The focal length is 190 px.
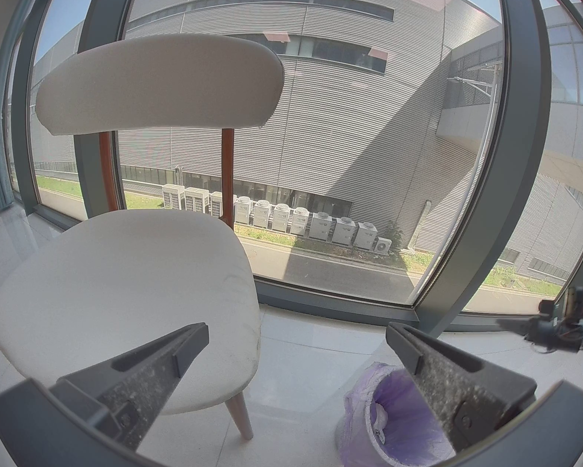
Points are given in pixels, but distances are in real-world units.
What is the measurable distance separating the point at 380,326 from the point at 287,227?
1.812 feet

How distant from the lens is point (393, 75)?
40.3 cm

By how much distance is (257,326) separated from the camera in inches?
7.46

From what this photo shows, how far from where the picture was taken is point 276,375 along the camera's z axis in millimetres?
496

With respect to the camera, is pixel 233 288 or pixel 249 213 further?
pixel 249 213

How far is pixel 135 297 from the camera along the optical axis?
0.17 m

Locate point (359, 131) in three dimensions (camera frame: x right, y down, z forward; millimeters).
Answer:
(192, -289, 495)

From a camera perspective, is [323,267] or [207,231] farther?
[323,267]

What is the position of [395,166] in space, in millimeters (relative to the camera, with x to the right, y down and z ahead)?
(313, -201, 522)

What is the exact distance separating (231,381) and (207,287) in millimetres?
104

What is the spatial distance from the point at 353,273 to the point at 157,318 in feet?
2.22

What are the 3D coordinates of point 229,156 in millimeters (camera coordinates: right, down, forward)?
(-132, -164, 387)

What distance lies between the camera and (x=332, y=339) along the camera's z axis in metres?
0.63

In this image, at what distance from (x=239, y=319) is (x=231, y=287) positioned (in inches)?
1.69

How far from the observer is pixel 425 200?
55.1 centimetres

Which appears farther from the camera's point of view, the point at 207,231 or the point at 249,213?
the point at 249,213

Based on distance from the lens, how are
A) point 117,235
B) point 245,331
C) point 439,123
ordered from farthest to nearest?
point 439,123 → point 117,235 → point 245,331

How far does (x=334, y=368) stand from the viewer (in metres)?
0.54

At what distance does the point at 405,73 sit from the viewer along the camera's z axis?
393mm

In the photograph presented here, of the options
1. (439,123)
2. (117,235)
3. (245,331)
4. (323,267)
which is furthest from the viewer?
(323,267)

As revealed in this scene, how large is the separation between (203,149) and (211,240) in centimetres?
45.0

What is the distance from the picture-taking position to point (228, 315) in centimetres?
18.0

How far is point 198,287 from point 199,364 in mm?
88
